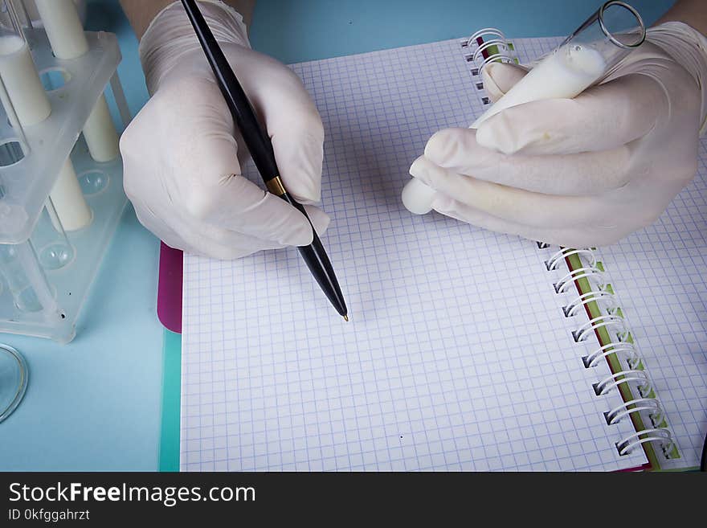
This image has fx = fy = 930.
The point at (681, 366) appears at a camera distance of 37.1 cm.
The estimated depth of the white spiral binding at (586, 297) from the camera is 38.2 cm.
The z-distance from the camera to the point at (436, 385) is 36.2 cm.
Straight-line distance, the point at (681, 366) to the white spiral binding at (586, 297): 4.5 cm.
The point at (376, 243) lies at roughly 40.1 cm from the camera.
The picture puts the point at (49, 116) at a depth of 38.2 cm.
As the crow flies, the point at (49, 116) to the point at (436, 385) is 19.1 cm.
